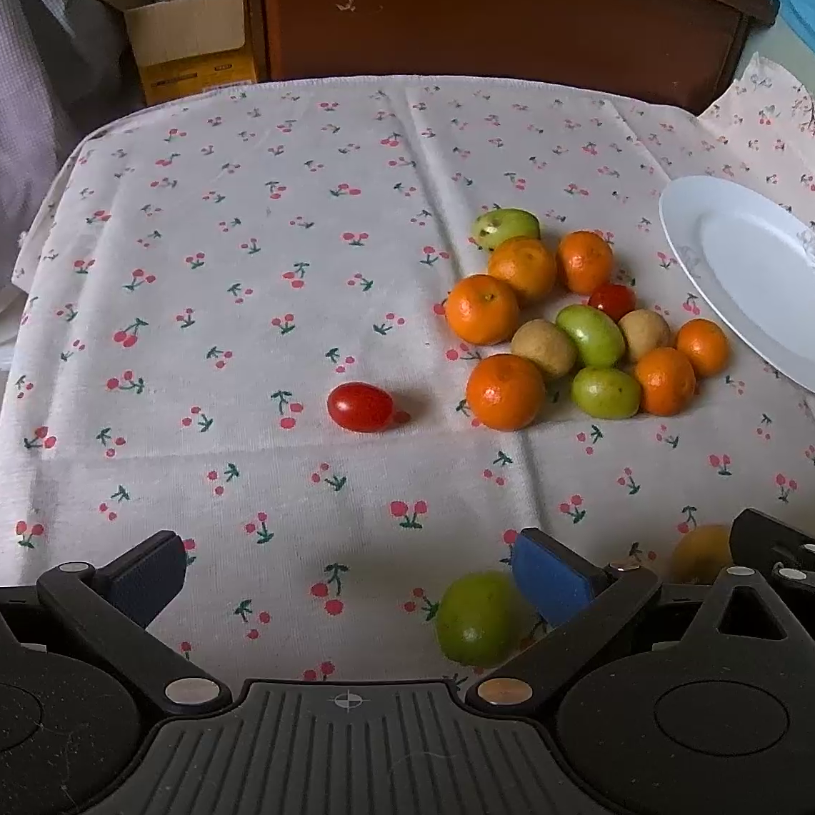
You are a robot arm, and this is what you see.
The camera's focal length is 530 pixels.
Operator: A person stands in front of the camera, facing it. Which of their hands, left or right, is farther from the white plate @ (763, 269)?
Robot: right
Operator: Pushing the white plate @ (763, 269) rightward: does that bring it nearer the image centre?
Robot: no
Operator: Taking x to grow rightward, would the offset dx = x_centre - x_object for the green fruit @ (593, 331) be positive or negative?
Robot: negative
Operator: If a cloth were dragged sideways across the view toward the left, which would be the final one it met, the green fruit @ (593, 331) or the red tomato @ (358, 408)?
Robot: the red tomato
